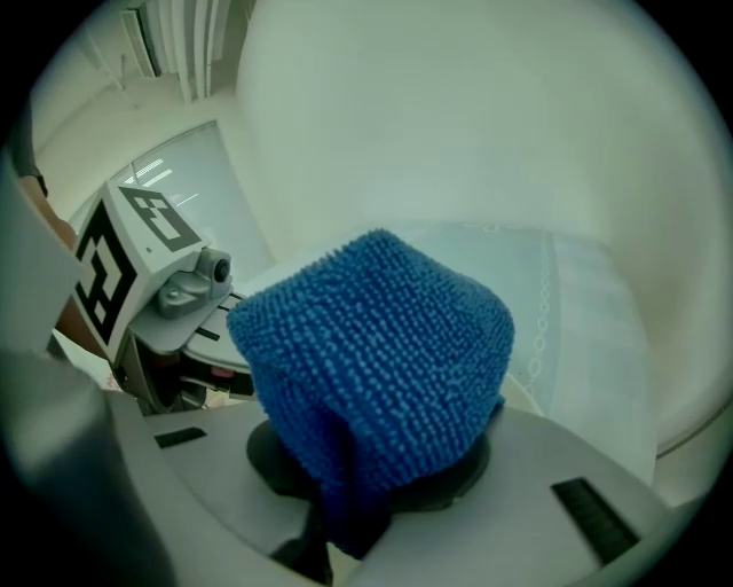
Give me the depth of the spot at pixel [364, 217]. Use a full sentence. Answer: The camera's distance to the spot at pixel [364, 217] comes out to 67.2cm.
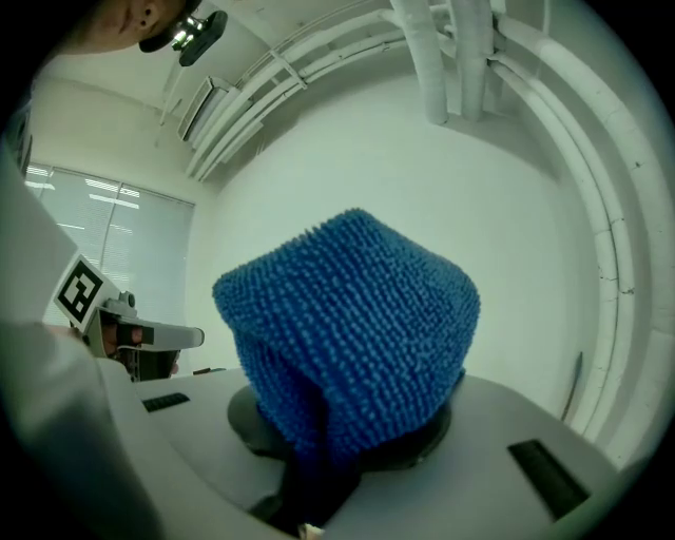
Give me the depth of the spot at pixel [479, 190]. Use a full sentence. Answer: The camera's distance to the spot at pixel [479, 190] comes out to 48.3cm.
